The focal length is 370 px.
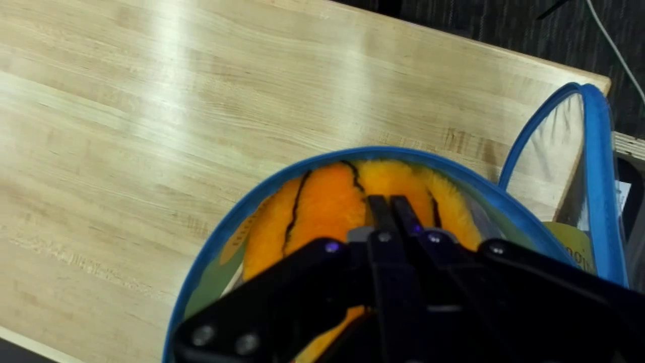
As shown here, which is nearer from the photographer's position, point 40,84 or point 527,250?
point 527,250

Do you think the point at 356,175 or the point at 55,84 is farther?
the point at 55,84

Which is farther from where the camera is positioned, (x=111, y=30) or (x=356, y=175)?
(x=111, y=30)

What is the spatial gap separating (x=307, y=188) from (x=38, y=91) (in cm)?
52.2

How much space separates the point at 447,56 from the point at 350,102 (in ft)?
0.40

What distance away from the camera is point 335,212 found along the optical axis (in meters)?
0.17

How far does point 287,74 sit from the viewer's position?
0.46 m

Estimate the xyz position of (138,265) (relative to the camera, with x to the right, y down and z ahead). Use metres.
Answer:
(-0.258, 0.116, 0.515)

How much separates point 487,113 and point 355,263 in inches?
14.75

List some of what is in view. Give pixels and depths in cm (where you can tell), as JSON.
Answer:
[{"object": "round orange toy", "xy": [328, 197], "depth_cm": 17.5}, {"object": "table", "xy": [126, 125], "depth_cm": 49.6}, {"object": "clear bag", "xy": [302, 165]}]

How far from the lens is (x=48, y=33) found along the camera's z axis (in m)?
0.50

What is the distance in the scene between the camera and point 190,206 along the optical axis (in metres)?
0.49

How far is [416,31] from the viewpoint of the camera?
1.420ft

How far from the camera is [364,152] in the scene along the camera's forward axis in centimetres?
18.5

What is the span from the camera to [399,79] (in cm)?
44.0

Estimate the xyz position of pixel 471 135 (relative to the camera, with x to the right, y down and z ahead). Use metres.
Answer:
(0.174, -0.055, 0.435)

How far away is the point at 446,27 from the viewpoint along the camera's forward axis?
4.417 feet

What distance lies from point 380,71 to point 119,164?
0.37 m
